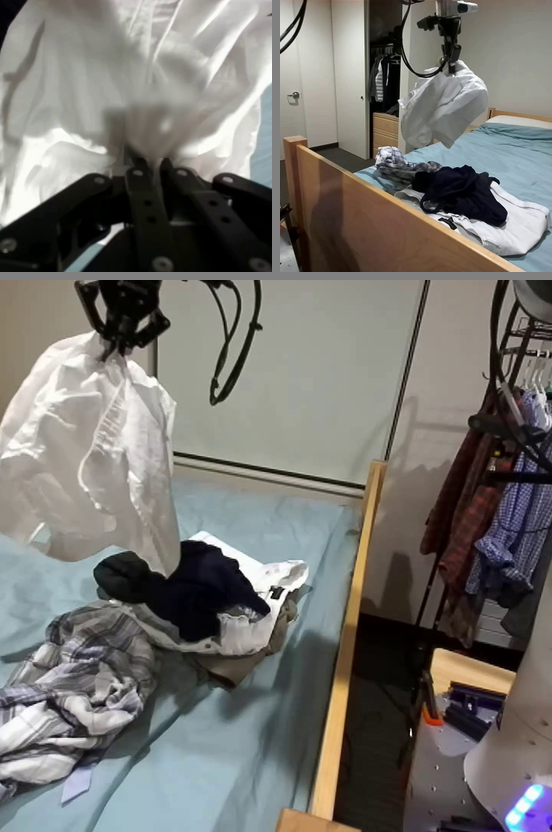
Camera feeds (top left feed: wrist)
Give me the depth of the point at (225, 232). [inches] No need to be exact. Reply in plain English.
From the viewpoint of this photo, the point at (225, 232) is 3 inches away.
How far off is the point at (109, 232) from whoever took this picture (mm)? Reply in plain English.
In camera coordinates, the point at (109, 232) has a depth of 127 millimetres.
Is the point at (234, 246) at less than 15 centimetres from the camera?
yes
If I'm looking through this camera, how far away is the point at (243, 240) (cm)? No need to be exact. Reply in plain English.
Looking through the camera, the point at (243, 240) is about 8 centimetres away.
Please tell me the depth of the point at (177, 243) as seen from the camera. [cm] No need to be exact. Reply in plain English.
The range from the camera to the point at (177, 243) is 9 centimetres.
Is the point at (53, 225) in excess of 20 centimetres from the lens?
no
